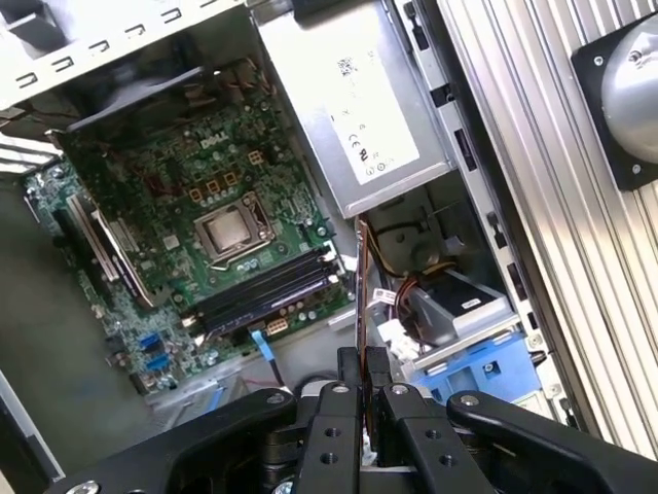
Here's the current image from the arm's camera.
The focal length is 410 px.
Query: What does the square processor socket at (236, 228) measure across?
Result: 6.7 cm
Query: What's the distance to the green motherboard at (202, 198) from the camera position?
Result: 39.2 cm
